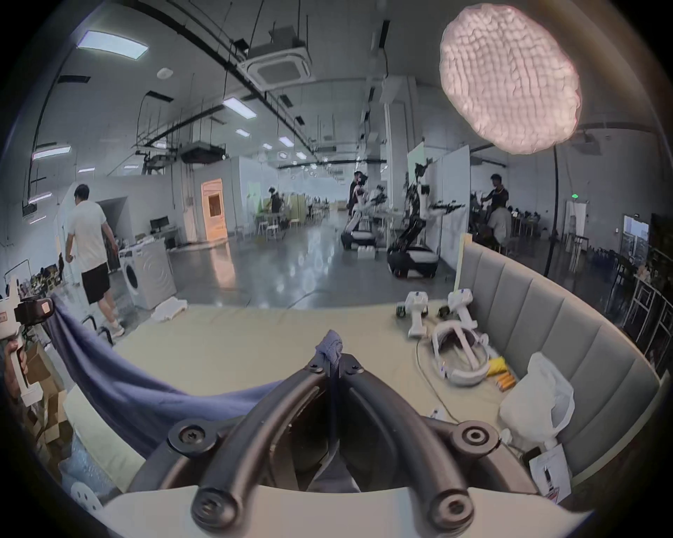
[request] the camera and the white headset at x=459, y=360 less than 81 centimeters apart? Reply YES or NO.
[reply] YES.
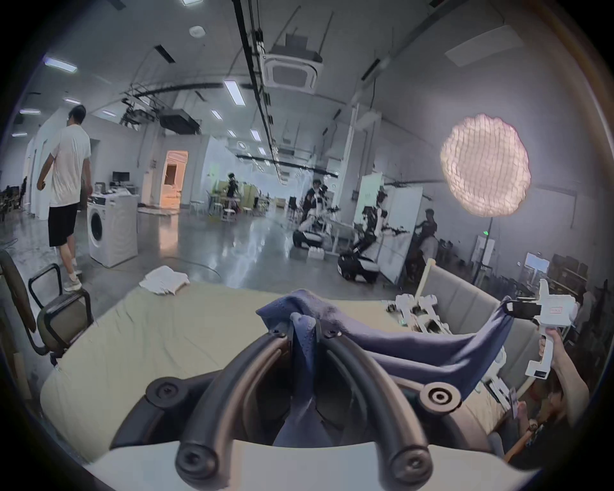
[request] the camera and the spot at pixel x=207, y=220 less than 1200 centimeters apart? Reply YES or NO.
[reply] YES.
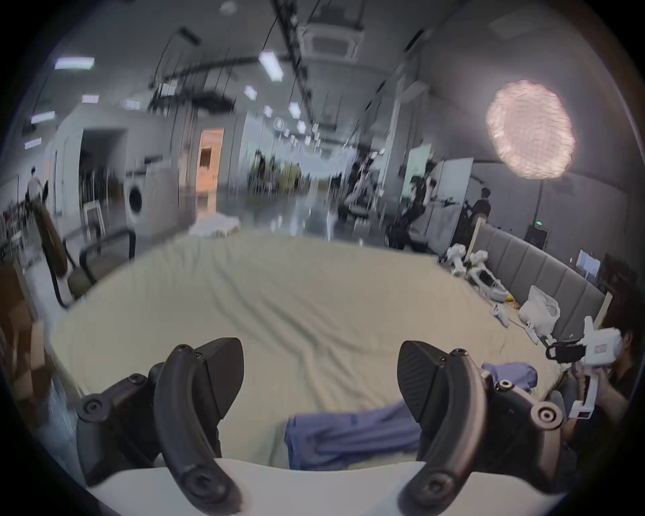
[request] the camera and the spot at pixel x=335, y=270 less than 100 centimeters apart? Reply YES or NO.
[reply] YES.
